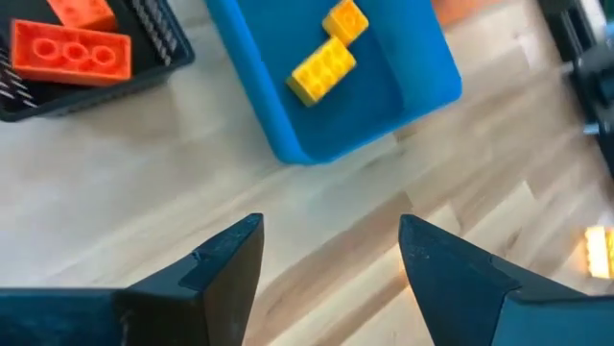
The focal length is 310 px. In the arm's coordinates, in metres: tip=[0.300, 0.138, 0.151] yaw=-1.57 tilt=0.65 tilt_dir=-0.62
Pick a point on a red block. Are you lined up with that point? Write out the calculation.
Red block: pixel (62, 54)
Going straight down, the gripper lands at: (242, 229)
Offset right in the picture: about -0.127 m
Offset up in the picture: about 0.113 m
Picture right, in the arm's axes = (cos(yaw), sin(yaw)) = (cos(-1.57), sin(-1.57)) = (0.001, -1.000)
Picture up, in the arm's axes = (-sin(yaw), cos(yaw)) = (1.000, 0.001)
Move = offset right * picture right + offset up * picture up = -0.127 * (0.001, -1.000) + 0.113 * (1.000, 0.001) = (0.113, 0.127) m
Goal = tip + move = (0.300, 0.138) + (0.113, 0.127) = (0.413, 0.265) m
Distance to move = sqrt(0.113^2 + 0.127^2) = 0.170 m
Lined up (within 0.02 m)? 0.170 >= 0.02, so no
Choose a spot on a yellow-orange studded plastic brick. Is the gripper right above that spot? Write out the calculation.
Yellow-orange studded plastic brick: pixel (317, 76)
Going straight down, the gripper lands at: (242, 229)
Offset right in the picture: about 0.058 m
Offset up in the picture: about 0.135 m
Picture right, in the arm's axes = (cos(yaw), sin(yaw)) = (cos(-1.57), sin(-1.57)) = (0.001, -1.000)
Picture up, in the arm's axes = (-sin(yaw), cos(yaw)) = (1.000, 0.001)
Move = offset right * picture right + offset up * picture up = 0.058 * (0.001, -1.000) + 0.135 * (1.000, 0.001) = (0.135, -0.058) m
Goal = tip + move = (0.300, 0.138) + (0.135, -0.058) = (0.435, 0.080) m
Distance to move = sqrt(0.135^2 + (-0.058)^2) = 0.147 m
Lined up (within 0.02 m)? 0.147 >= 0.02, so no
